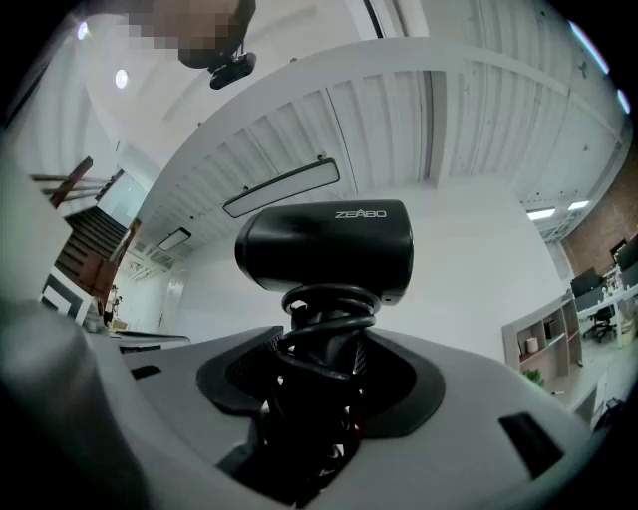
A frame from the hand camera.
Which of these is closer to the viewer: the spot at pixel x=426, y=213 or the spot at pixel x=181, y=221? the spot at pixel x=426, y=213
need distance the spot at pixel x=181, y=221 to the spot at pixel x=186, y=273 1.12 m
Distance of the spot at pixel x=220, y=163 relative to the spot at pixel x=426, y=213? 2.10 m
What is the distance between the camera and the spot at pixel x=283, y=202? 1.79 m
